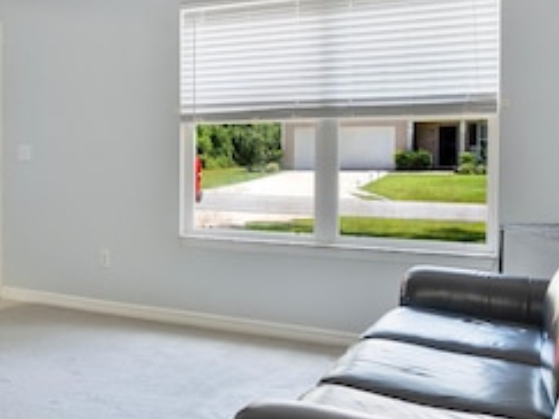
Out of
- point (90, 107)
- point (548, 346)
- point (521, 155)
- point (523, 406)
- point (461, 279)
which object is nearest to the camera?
point (523, 406)

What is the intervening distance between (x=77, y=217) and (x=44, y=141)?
589mm

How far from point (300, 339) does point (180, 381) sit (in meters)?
1.01

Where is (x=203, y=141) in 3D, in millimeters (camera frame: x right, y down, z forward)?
(-494, -431, 4332)

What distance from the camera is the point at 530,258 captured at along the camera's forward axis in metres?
3.85

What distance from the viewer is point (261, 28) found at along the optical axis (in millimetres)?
4088

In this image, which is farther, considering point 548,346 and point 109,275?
point 109,275

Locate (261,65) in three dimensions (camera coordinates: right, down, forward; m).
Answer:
(-0.13, -0.85, 4.10)

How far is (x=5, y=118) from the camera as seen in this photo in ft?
15.2

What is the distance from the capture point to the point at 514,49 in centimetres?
370

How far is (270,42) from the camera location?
4079 mm

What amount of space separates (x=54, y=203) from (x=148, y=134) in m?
0.89

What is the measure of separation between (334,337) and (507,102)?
4.91 ft

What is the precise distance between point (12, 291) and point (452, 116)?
3.12 metres

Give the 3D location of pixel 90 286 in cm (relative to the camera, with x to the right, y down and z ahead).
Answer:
(-129, 53, 454)

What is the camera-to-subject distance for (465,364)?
2.21 meters

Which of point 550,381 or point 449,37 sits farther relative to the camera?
point 449,37

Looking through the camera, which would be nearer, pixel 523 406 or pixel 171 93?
pixel 523 406

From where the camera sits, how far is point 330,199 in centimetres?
406

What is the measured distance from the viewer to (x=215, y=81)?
419 centimetres

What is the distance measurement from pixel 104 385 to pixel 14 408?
0.47 metres

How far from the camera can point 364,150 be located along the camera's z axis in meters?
4.04

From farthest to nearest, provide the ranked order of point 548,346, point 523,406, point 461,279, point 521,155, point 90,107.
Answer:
point 90,107 > point 521,155 > point 461,279 > point 548,346 > point 523,406
